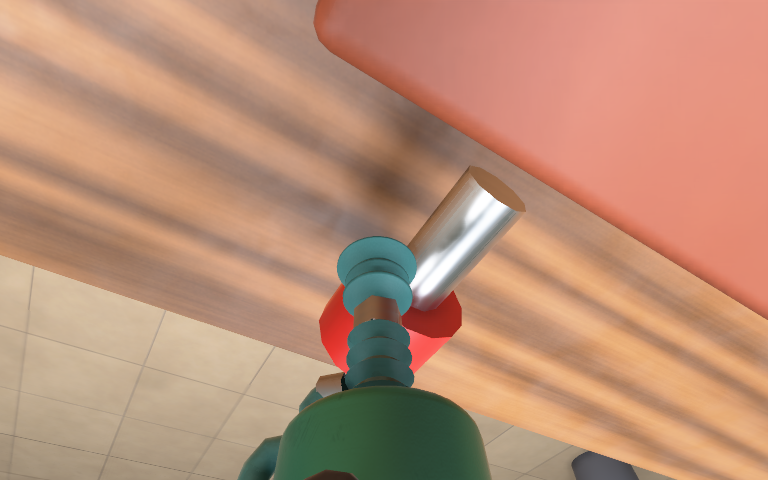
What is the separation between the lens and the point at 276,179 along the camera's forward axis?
213 mm

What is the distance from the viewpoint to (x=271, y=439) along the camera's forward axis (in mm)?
84

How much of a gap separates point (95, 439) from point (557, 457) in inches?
89.77

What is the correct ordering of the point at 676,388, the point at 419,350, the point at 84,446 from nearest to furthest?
the point at 419,350 → the point at 676,388 → the point at 84,446

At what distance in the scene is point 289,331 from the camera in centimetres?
28.4

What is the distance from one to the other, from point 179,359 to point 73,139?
5.136 ft

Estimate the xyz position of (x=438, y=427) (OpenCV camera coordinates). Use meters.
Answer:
(0.009, 0.031, 0.065)

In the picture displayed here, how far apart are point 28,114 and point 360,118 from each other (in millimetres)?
157

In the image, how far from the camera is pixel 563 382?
33.0 cm

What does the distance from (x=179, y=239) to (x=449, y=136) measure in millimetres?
165

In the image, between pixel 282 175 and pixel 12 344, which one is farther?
pixel 12 344

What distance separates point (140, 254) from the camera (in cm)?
24.0

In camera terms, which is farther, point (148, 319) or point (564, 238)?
point (148, 319)

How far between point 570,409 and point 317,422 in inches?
14.15

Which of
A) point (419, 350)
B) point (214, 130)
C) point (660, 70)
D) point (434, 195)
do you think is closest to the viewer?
point (660, 70)

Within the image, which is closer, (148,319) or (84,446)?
(148,319)

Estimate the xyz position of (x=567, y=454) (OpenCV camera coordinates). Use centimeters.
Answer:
(95.8, 112.0, 207.9)

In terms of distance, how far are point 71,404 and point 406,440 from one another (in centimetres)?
220.1

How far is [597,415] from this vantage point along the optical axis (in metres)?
0.362

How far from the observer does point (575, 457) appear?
2.101 m

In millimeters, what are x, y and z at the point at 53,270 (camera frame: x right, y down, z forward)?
(-203, 19, 245)

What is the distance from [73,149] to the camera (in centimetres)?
20.0

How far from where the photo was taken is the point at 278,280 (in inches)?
10.04
